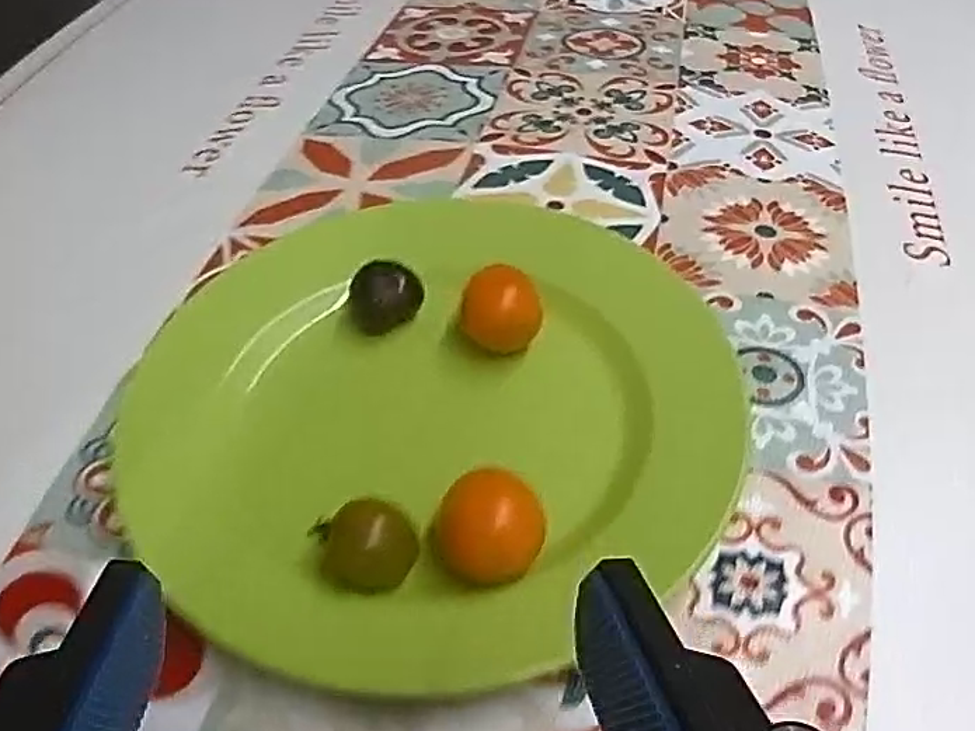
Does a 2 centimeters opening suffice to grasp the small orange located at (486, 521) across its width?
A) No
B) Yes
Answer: A
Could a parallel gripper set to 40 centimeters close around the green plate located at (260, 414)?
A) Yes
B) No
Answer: A
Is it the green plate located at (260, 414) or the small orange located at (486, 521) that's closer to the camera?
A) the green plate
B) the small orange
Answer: B
